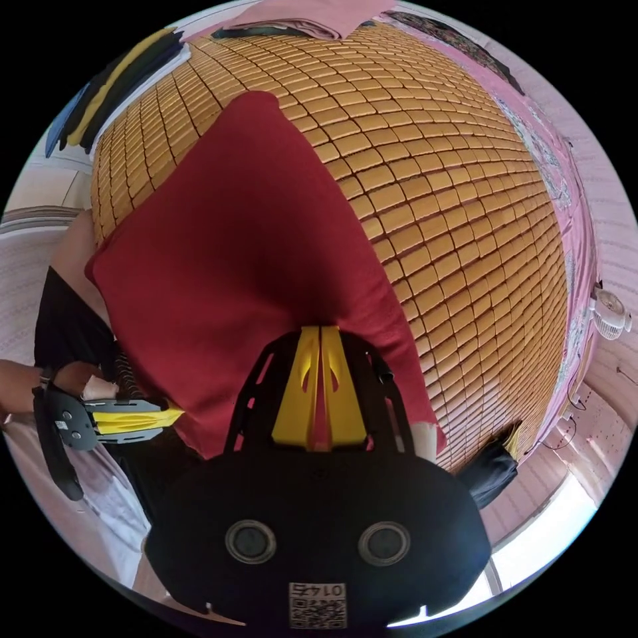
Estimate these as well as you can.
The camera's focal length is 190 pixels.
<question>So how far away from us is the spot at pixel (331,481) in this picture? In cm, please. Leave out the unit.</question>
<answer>4.1</answer>
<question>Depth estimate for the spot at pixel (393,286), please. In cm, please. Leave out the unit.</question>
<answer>16.1</answer>
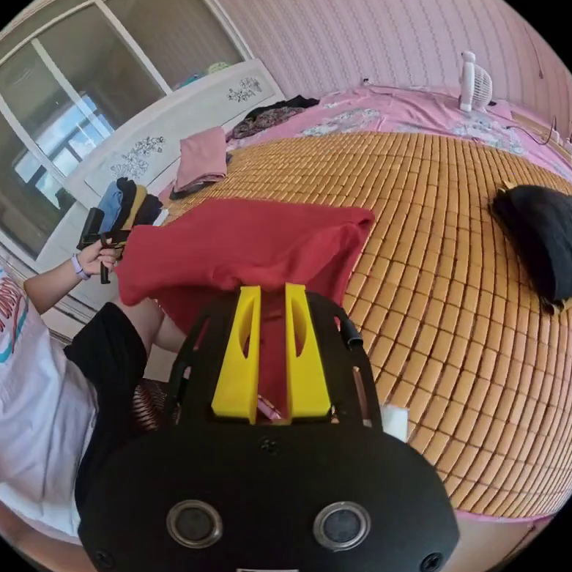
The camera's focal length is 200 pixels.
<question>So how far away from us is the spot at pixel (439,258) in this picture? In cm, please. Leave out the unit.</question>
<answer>27.6</answer>
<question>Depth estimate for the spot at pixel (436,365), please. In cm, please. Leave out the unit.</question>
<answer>20.6</answer>
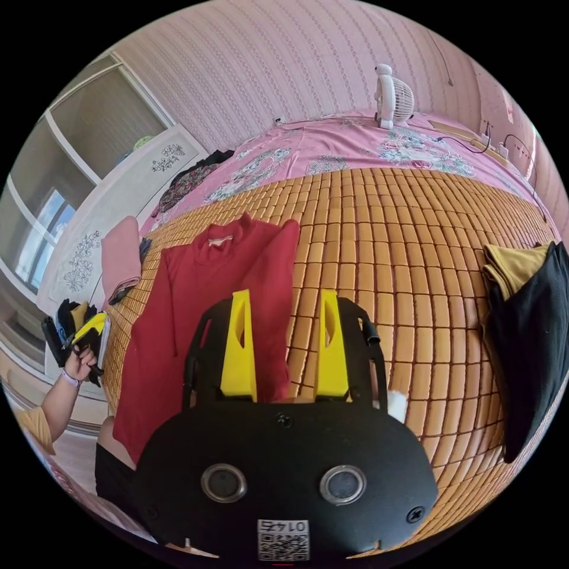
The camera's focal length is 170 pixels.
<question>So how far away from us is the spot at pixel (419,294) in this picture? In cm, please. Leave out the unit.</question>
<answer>16.7</answer>
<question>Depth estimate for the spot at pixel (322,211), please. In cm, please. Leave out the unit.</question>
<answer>28.2</answer>
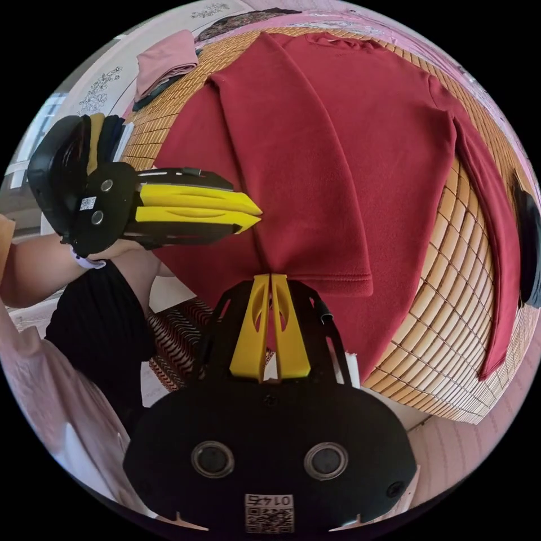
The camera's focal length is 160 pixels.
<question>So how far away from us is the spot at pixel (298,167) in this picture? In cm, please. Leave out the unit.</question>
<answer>14.6</answer>
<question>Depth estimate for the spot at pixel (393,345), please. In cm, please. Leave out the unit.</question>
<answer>15.2</answer>
